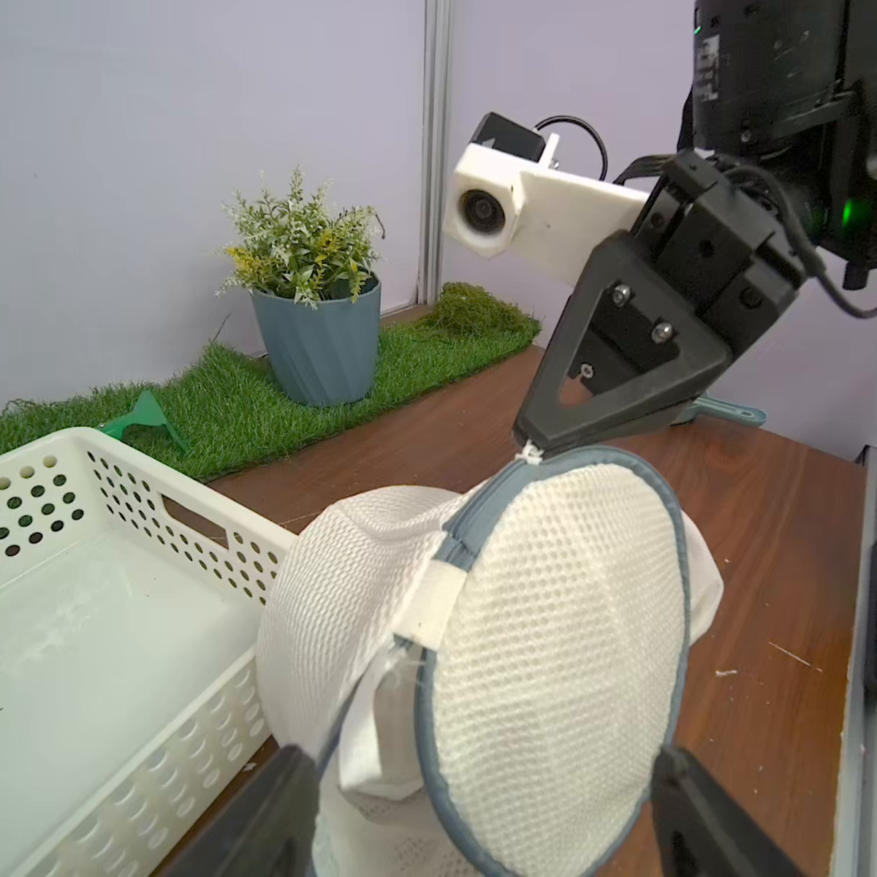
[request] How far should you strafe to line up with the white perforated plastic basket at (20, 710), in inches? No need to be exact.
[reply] left by 10 inches
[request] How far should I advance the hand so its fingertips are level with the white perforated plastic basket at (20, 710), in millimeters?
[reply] roughly 134 millimeters
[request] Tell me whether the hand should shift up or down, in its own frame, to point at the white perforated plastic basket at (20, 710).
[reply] down
